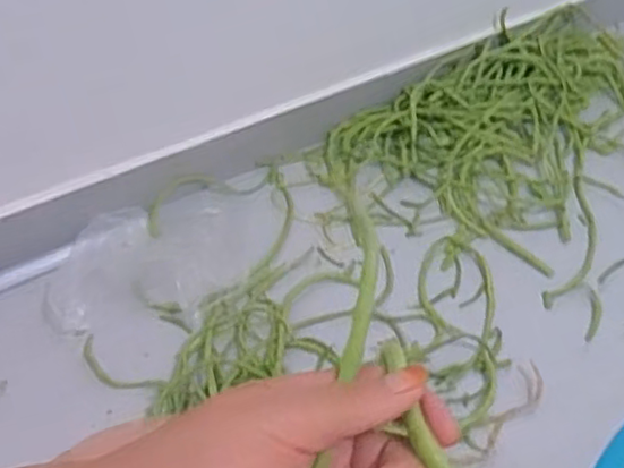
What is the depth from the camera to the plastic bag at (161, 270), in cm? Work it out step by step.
Opposite edges: (46, 288), (250, 237)
Real span across the view ≈ 28.4 cm
Span in the image = √((250 − 46)² + (288 − 237)²) = 210 px
Focal length ≈ 760 px
Depth = focal length × real span / span in the image = 760 × 28.4 / 210 = 102.8 cm
